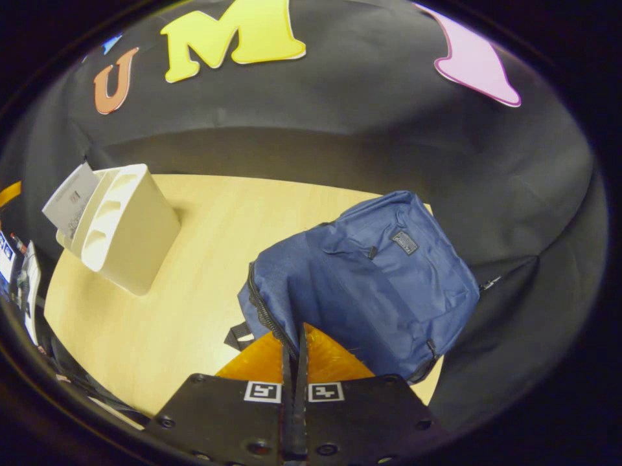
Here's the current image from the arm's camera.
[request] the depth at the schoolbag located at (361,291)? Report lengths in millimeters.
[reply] 278 millimeters
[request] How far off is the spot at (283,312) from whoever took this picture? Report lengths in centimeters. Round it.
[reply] 14 centimeters
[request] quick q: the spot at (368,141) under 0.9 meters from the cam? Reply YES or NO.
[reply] YES
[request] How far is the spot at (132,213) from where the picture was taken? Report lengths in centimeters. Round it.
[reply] 25 centimeters
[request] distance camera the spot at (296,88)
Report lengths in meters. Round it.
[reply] 0.28 meters
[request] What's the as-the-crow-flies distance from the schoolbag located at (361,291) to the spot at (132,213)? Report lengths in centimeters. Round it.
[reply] 39 centimeters
